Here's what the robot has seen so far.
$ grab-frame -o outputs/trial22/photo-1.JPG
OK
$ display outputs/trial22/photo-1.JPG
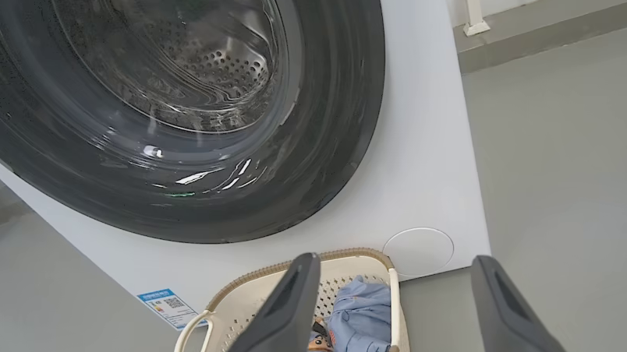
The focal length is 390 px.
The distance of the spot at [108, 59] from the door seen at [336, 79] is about 29.6 centimetres.
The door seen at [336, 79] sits 37.4 centimetres from the camera.
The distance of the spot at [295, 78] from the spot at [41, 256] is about 121.6 centimetres.
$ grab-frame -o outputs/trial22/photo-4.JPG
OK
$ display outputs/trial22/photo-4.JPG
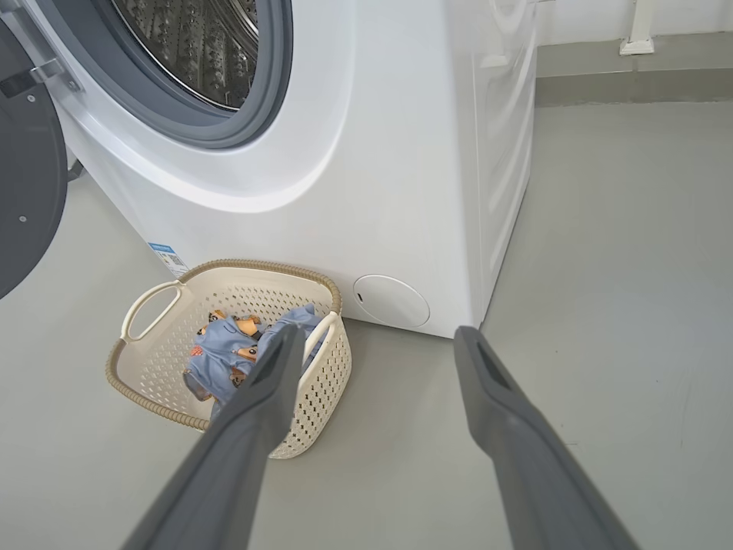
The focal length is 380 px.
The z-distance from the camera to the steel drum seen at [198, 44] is 49.9 centimetres.
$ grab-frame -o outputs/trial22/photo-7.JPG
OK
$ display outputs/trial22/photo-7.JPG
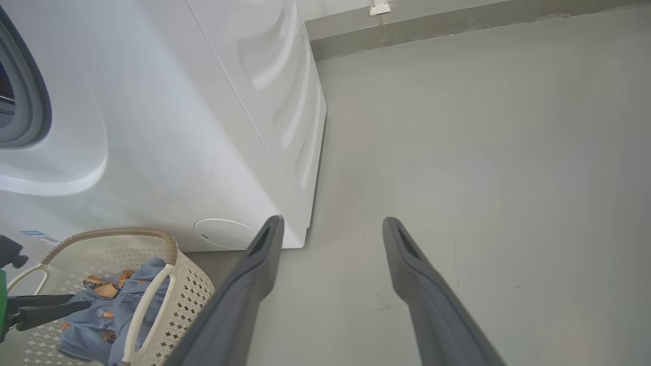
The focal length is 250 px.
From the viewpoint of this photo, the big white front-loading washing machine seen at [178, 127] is 22.5 centimetres away.
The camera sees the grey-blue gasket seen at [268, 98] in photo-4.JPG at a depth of 35.8 centimetres.
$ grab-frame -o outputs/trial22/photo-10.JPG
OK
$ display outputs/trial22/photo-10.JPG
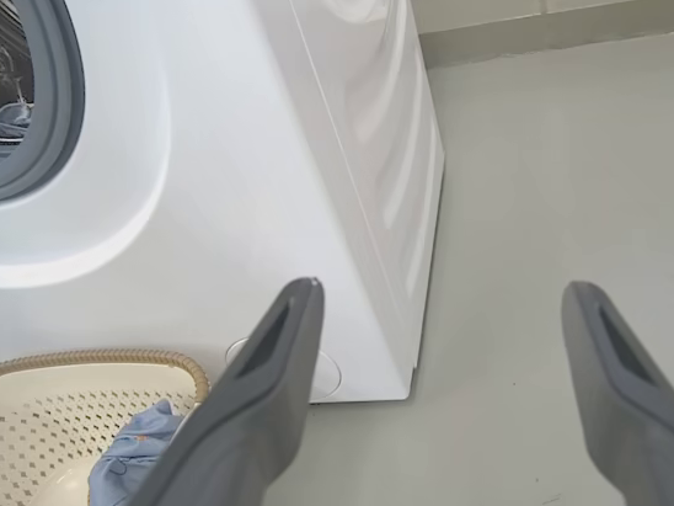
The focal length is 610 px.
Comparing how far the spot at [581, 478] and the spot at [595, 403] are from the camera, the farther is the spot at [581, 478].
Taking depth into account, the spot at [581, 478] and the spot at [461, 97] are 68.2 centimetres apart.
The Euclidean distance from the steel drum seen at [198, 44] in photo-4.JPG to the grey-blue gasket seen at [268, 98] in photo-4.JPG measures 24.0 centimetres.
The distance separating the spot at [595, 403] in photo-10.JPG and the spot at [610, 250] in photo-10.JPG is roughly 63.1 centimetres.
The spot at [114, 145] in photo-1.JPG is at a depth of 51.0 centimetres.
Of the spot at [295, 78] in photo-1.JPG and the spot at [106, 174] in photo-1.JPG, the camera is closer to the spot at [295, 78] in photo-1.JPG.
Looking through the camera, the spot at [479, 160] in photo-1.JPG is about 77.2 centimetres away.
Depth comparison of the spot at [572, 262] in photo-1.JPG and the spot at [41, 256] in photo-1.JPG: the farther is the spot at [41, 256] in photo-1.JPG.
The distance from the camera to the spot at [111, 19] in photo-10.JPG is 37.6 centimetres.
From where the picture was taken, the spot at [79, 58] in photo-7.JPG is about 18.0 centimetres away.
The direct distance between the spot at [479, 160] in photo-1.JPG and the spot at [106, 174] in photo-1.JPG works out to 64.6 centimetres.
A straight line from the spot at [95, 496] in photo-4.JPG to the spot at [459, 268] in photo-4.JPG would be 54.5 centimetres long.
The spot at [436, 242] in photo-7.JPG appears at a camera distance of 38.2 centimetres.
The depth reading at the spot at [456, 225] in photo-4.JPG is 35.1 centimetres.
